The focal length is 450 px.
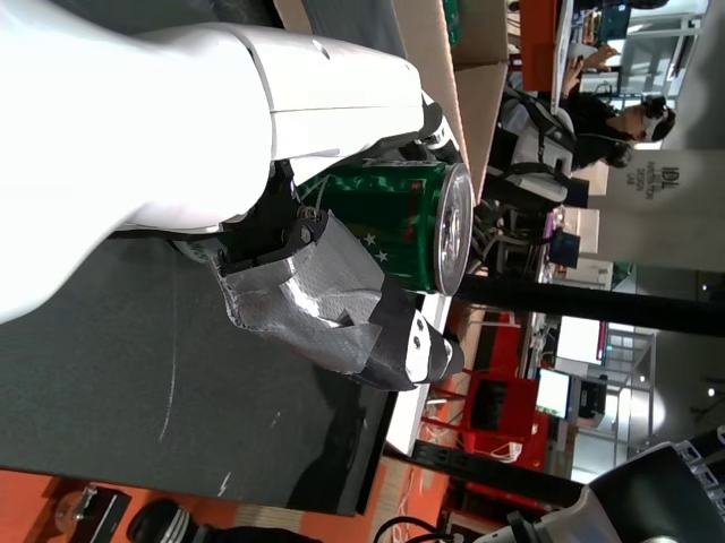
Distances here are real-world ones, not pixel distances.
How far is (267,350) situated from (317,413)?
0.326ft

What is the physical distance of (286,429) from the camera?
0.32m

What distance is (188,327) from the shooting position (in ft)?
0.75

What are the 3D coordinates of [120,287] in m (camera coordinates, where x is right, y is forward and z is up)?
(-0.108, 0.190, -0.007)

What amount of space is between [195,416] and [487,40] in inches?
16.07

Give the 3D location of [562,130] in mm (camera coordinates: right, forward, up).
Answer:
(763, 1797, 570)

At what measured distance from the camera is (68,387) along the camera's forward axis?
0.17 meters

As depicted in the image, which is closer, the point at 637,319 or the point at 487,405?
the point at 637,319

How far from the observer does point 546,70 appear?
1224 mm

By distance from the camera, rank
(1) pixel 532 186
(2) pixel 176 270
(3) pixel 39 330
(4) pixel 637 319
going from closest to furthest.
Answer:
(3) pixel 39 330
(2) pixel 176 270
(4) pixel 637 319
(1) pixel 532 186

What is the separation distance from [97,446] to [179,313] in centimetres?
6.6

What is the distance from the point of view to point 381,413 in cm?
50.0

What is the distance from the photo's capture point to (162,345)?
0.21m

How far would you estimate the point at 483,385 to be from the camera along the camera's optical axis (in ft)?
8.57

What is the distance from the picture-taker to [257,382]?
11.32 inches

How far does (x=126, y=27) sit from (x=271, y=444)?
0.838 ft

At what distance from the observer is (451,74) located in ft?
0.82

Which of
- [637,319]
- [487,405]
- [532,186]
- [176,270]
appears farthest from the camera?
[487,405]

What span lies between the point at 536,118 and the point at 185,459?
186.6 cm

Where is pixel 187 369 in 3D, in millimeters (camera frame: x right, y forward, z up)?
(-96, 230, -50)

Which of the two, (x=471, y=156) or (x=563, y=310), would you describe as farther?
(x=563, y=310)

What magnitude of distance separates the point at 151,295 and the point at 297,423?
17.5 cm

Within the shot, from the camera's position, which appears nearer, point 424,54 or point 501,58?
point 424,54
